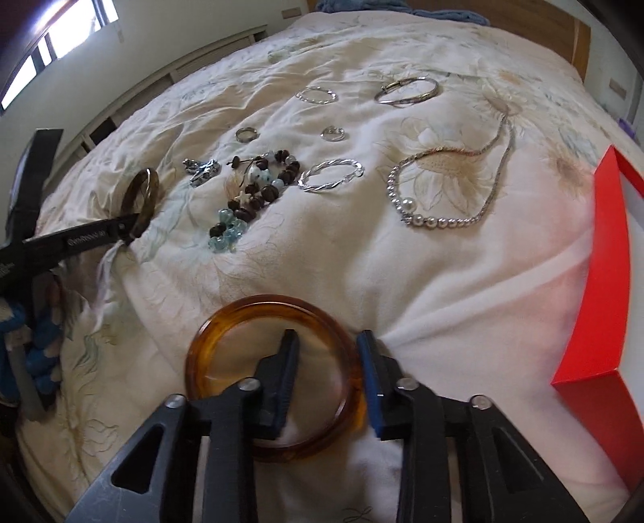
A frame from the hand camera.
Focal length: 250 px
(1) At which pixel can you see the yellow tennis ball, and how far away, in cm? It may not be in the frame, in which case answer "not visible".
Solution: not visible
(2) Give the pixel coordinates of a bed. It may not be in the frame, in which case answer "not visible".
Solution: (403,262)
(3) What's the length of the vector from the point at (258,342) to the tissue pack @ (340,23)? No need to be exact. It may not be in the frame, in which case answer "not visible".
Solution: not visible
